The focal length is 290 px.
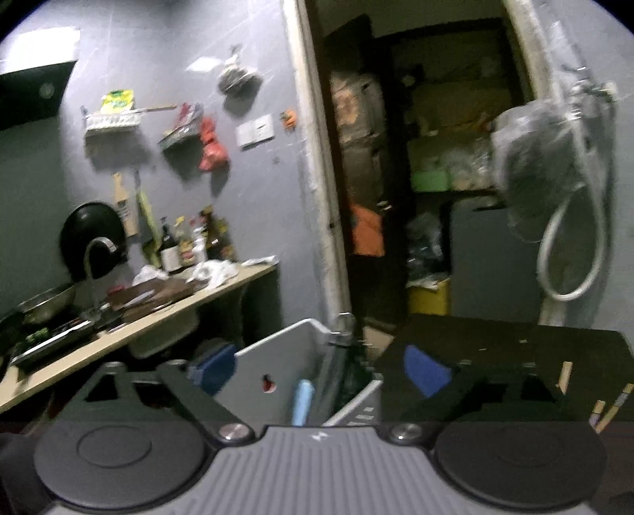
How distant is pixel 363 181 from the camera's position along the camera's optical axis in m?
1.68

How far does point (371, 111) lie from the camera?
1.47m

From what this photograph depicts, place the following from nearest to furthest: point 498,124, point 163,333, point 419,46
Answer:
point 498,124 < point 163,333 < point 419,46

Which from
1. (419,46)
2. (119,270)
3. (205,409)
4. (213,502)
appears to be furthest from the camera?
(419,46)

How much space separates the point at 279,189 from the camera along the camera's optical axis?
1002 mm

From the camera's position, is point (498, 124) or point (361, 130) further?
point (361, 130)

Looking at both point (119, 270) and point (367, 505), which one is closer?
point (367, 505)

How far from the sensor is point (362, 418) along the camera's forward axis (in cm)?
20.7

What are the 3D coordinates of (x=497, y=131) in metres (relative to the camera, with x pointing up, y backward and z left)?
(0.303, -0.479, -0.371)

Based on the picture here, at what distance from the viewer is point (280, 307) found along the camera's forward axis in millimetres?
1187

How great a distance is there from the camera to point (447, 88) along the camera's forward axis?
1542 millimetres

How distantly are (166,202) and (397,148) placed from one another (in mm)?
1361

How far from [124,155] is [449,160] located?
1924 mm

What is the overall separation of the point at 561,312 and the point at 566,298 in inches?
5.29

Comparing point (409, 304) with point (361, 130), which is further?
point (409, 304)

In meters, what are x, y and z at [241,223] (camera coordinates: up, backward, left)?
(0.215, -1.158, 0.325)

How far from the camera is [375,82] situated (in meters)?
1.39

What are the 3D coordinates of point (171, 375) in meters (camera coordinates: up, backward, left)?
(-0.031, -0.080, 0.046)

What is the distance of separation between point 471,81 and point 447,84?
0.18 m

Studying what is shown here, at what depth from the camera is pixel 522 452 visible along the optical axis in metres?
0.04

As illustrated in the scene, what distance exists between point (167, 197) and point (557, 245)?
1518 millimetres

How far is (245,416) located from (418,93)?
213.0cm

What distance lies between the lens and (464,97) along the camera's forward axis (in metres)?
1.50
